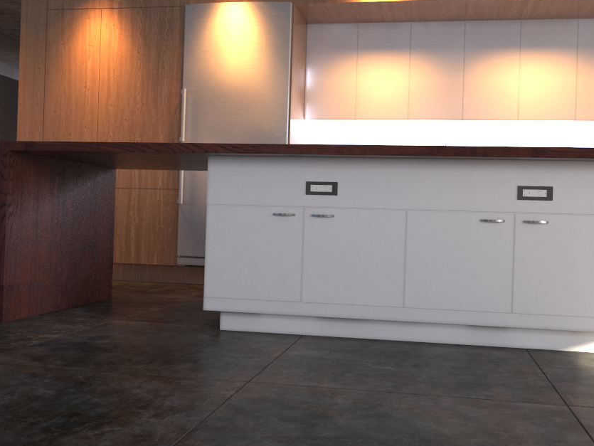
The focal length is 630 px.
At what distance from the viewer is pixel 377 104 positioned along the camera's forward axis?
576 cm

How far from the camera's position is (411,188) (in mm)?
3075

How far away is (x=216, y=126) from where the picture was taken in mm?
5449

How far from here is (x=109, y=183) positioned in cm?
445

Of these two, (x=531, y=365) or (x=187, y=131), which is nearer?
(x=531, y=365)

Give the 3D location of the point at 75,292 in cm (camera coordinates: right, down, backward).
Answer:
(-140, 44, -408)

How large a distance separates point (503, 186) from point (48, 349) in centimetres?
219

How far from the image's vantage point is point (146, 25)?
18.6ft

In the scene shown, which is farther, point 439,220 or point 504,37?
point 504,37

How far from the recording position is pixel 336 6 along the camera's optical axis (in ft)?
17.7

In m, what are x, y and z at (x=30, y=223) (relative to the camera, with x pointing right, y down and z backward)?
(-1.49, 0.00, -3.62)

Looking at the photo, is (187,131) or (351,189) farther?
(187,131)

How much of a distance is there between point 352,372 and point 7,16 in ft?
20.8

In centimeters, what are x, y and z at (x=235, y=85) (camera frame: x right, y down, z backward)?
(-52, -117, -541)

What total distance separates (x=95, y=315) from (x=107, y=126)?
250 cm

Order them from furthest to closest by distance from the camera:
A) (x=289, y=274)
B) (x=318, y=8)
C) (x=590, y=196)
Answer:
(x=318, y=8), (x=289, y=274), (x=590, y=196)

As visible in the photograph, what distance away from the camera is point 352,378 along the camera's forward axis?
2.36 metres

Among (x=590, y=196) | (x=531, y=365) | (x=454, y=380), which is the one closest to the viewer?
(x=454, y=380)

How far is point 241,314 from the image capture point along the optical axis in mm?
3323

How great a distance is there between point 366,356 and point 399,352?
7.2 inches

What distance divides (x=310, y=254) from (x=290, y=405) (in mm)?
1255

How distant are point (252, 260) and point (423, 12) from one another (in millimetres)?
3261

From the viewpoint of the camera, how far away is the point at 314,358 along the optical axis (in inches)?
106
